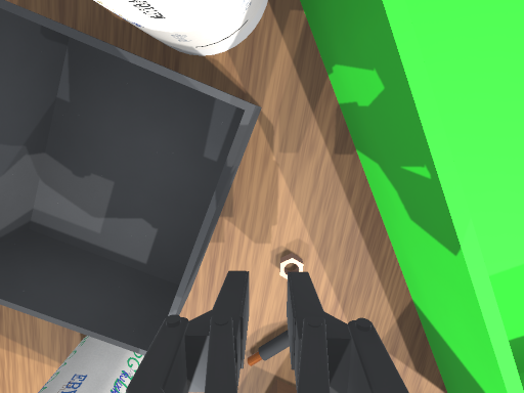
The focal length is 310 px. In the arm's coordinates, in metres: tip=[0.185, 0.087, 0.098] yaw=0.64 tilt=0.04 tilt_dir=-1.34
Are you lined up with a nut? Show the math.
Nut: pixel (288, 260)
Where the gripper would land: (269, 249)
Offset right in the image ≈ 0.010 m
Offset up in the image ≈ -0.004 m
Image right, in the arm's axes = (cos(yaw), sin(yaw)) = (cos(0.64), sin(0.64)) = (0.802, 0.597)
Image up, in the arm's axes = (-sin(yaw), cos(yaw)) = (-0.597, 0.802)
Move = offset right × image right + offset up × image up = 0.010 × (0.802, 0.597) + (-0.004) × (-0.597, 0.802) = (0.010, 0.003) m
Target = tip + move = (0.185, 0.087) + (0.010, 0.003) = (0.195, 0.090) m
Length of the move = √(0.010² + 0.003²) = 0.010 m
Lined up (within 0.02 m)? 0.010 < 0.02, so yes
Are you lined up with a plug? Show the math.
Plug: pixel (269, 349)
Where the gripper would land: (269, 249)
Offset right in the image ≈ 0.001 m
Offset up in the image ≈ -0.063 m
Image right, in the arm's axes = (cos(yaw), sin(yaw)) = (cos(0.64), sin(0.64)) = (0.802, 0.597)
Image up, in the arm's axes = (-sin(yaw), cos(yaw)) = (-0.597, 0.802)
Move = offset right × image right + offset up × image up = 0.001 × (0.802, 0.597) + (-0.063) × (-0.597, 0.802) = (0.038, -0.050) m
Target = tip + move = (0.185, 0.087) + (0.038, -0.050) = (0.223, 0.037) m
Length of the move = √(0.038² + (-0.050)²) = 0.063 m
Lined up (within 0.02 m)? 0.063 ≥ 0.02, so no
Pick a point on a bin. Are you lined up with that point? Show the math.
Bin: pixel (106, 179)
Where the gripper would land: (269, 249)
Offset right in the image ≈ -0.090 m
Offset up in the image ≈ 0.040 m
Image right, in the arm's axes = (cos(yaw), sin(yaw)) = (cos(0.64), sin(0.64)) = (0.802, 0.597)
Image up, in the arm's axes = (-sin(yaw), cos(yaw)) = (-0.597, 0.802)
Move = offset right × image right + offset up × image up = -0.090 × (0.802, 0.597) + 0.040 × (-0.597, 0.802) = (-0.096, -0.022) m
Target = tip + move = (0.185, 0.087) + (-0.096, -0.022) = (0.089, 0.065) m
Length of the move = √((-0.096)² + (-0.022)²) = 0.098 m
Lined up (within 0.02 m)? 0.098 ≥ 0.02, so no
